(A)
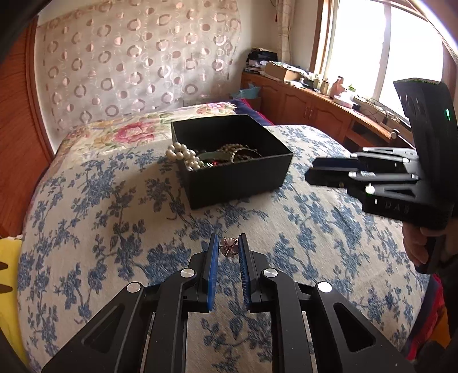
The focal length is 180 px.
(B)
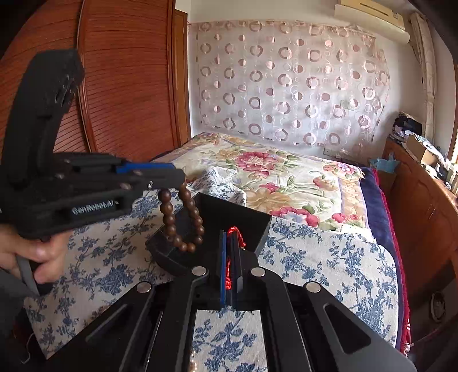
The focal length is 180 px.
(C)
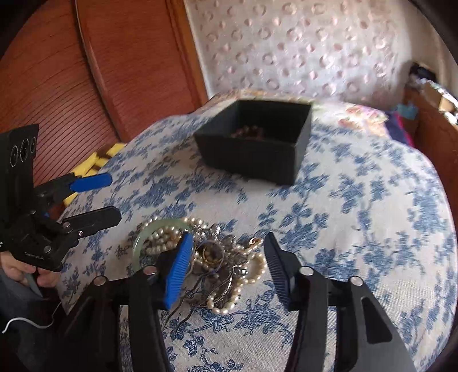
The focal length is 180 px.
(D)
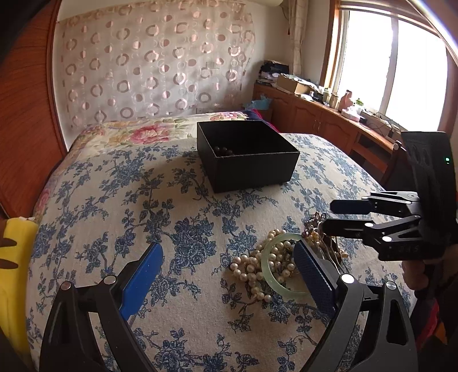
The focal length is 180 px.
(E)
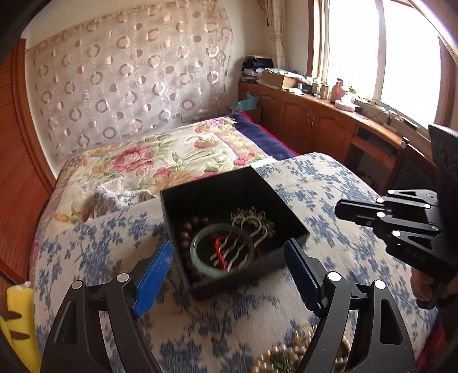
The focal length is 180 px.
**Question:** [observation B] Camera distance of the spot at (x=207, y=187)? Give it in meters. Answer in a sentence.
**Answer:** The estimated depth of the spot at (x=207, y=187) from the camera is 0.754 metres.

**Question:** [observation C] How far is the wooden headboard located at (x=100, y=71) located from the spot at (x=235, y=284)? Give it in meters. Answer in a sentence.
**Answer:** Taking depth into account, the wooden headboard located at (x=100, y=71) and the spot at (x=235, y=284) are 1.041 metres apart.

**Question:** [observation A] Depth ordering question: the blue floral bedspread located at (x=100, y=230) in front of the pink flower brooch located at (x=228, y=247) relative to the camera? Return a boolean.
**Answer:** false

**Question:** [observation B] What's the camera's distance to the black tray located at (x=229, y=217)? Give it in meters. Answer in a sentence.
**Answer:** The photo places the black tray located at (x=229, y=217) at a depth of 0.277 metres.

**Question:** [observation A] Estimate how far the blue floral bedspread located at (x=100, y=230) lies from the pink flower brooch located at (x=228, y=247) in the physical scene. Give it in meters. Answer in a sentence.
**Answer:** The Euclidean distance from the pink flower brooch located at (x=228, y=247) to the blue floral bedspread located at (x=100, y=230) measures 0.157 metres.

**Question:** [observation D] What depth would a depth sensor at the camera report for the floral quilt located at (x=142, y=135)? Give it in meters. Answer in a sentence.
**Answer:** From where the picture was taken, the floral quilt located at (x=142, y=135) is about 1.000 metres away.

